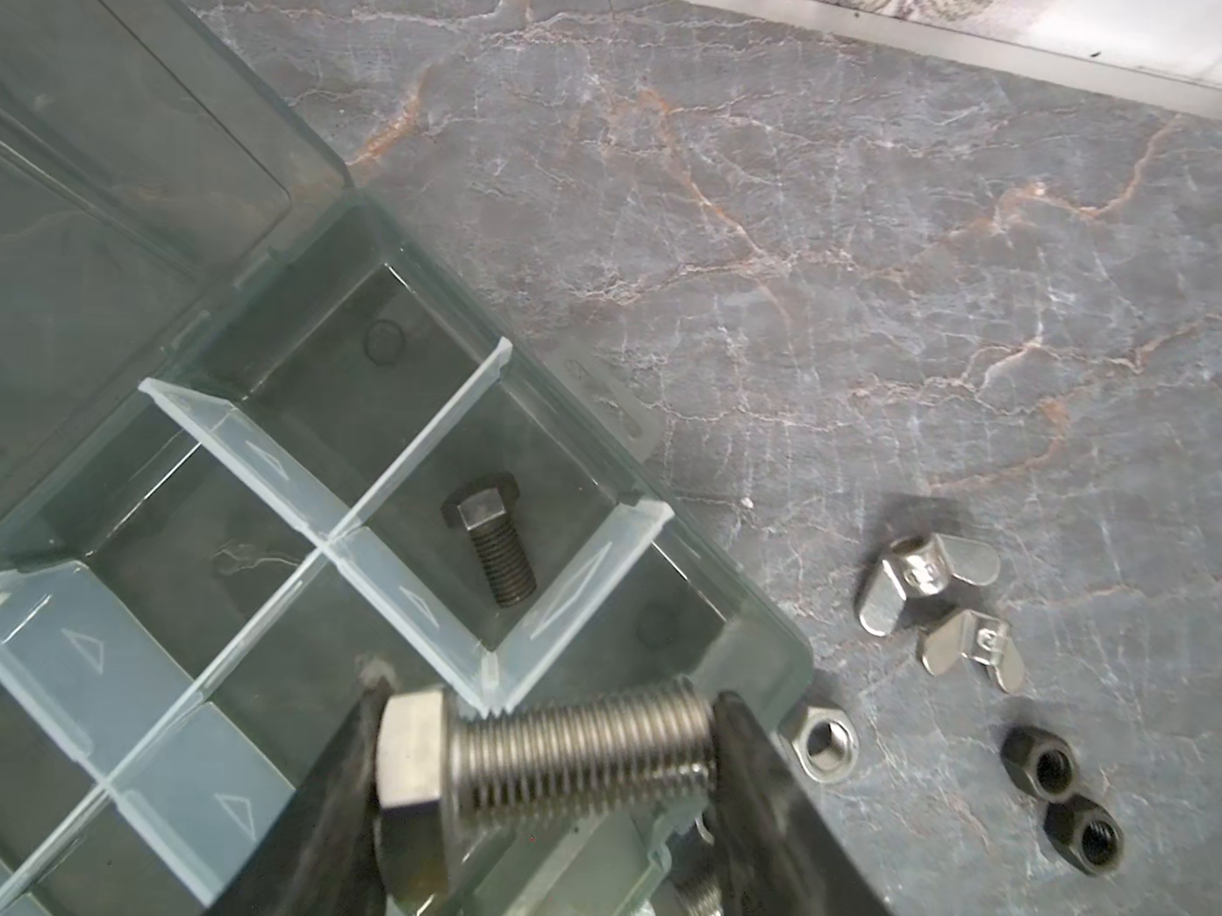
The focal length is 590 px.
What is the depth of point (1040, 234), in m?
0.260
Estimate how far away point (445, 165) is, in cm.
23.4
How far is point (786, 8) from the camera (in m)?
0.277
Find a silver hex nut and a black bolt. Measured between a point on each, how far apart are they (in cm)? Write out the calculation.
Silver hex nut: at (825, 747), depth ≈ 21.9 cm
Black bolt: at (491, 546), depth ≈ 19.7 cm
Difference in the image plane ≈ 14.3 cm
Depth difference = 21.9 - 19.7 = 2.2 cm
Straight-line distance = √(difference in the image plane² + depth difference²) = √(14.3² + 2.2²) = 14.5 cm
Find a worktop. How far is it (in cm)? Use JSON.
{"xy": [875, 274], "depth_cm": 24.9}
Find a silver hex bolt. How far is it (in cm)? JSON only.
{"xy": [566, 752], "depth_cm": 9.0}
